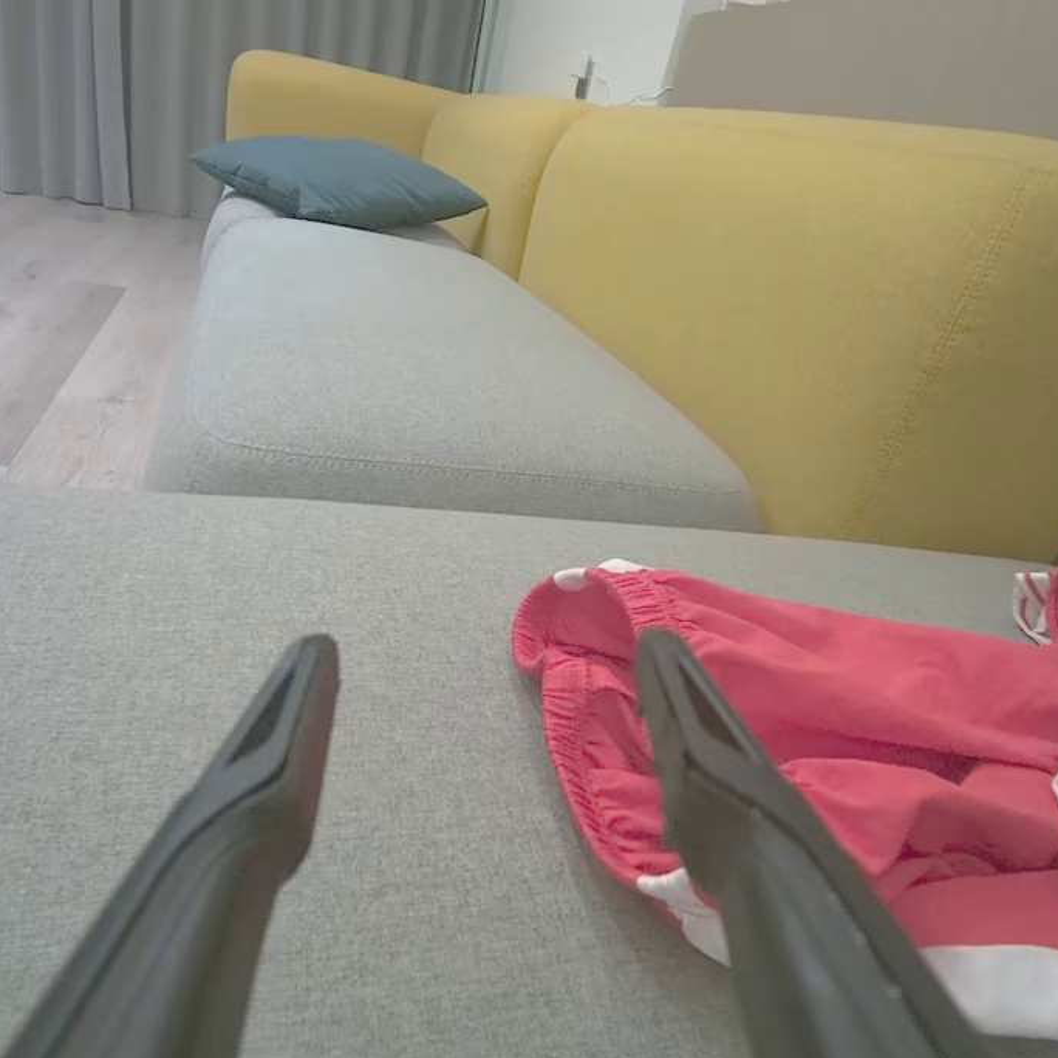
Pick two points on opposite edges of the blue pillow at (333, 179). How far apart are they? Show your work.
True size ~ 66.3 cm
Endpoints: (194, 155), (485, 205)
Size in pixels = sqrt((485 - 194)**2 + (205 - 155)**2) = 295 px
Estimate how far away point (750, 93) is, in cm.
139.1
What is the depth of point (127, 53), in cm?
295.6
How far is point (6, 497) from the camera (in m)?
0.40
